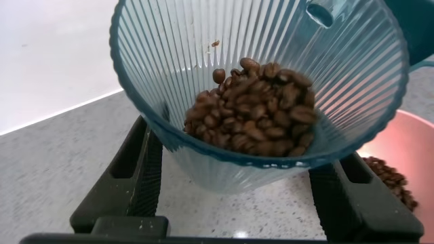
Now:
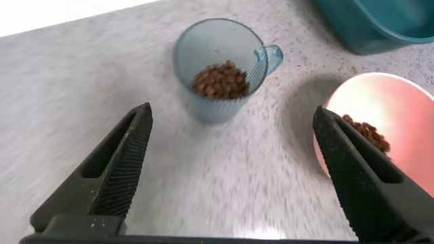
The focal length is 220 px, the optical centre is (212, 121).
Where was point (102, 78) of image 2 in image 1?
[114, 148]
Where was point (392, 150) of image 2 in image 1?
[407, 180]
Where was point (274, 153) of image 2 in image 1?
[281, 199]
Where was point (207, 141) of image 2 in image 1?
[212, 194]
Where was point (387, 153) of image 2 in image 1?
[403, 184]
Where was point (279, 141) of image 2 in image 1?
[284, 185]
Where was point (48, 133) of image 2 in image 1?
[66, 203]
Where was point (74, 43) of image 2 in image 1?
[92, 121]
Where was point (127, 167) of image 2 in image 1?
on the gripper
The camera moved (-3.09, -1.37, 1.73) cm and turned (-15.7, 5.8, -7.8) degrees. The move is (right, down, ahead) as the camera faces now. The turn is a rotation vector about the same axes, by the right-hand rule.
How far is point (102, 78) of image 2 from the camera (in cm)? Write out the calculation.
Same point in image 1: (114, 148)
Lens distortion: small
With the camera's turn undone = (114, 148) rotated by (15.7, -5.8, 7.8) degrees = (86, 71)
Disparity in x = 86 − 102 = -16 px
Pixels from centre = 86 − 212 = -126 px
Depth = (focal length × move right − pixels from centre × move ahead) / disparity = (220 × (-3.09) − (-126) × 1.73) / (-16) = (-679.8 − (-217.98)) / (-16) = -461.82 / (-16) = 28.9 cm
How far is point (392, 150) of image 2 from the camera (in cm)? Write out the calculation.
Same point in image 1: (407, 180)
Lens distortion: small
With the camera's turn undone = (407, 180) rotated by (15.7, -5.8, 7.8) degrees = (358, 138)
Disparity in x = 358 − 392 = -34 px
Pixels from centre = 358 − 212 = 146 px
Depth = (focal length × move right − pixels from centre × move ahead) / disparity = (220 × (-3.09) − 146 × 1.73) / (-34) = (-679.8 − 252.58) / (-34) = -932.38 / (-34) = 27.4 cm
